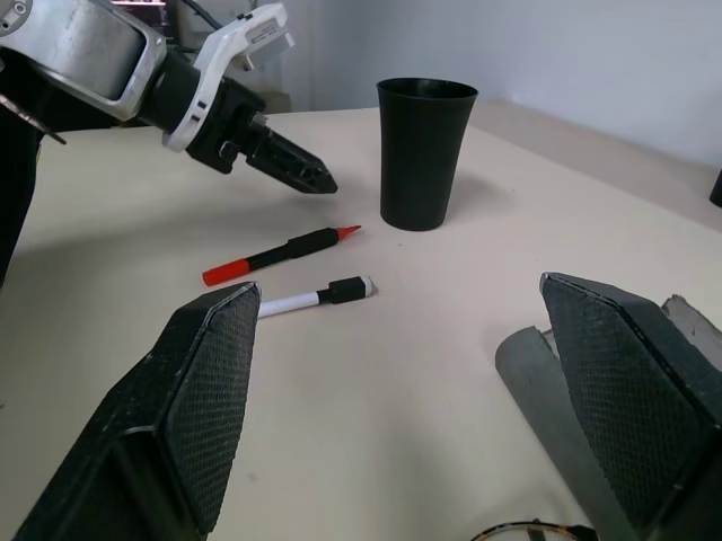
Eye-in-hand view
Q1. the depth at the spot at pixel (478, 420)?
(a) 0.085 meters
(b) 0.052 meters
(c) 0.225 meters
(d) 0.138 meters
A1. (c)

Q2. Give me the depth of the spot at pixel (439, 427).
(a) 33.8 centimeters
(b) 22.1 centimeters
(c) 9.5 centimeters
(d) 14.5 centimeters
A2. (b)

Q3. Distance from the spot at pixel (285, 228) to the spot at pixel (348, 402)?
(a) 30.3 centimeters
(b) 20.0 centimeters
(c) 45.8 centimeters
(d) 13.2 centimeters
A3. (b)

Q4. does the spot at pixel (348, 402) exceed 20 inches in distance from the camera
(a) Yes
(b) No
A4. (b)

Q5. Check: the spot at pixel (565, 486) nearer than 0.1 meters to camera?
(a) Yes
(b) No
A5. (b)

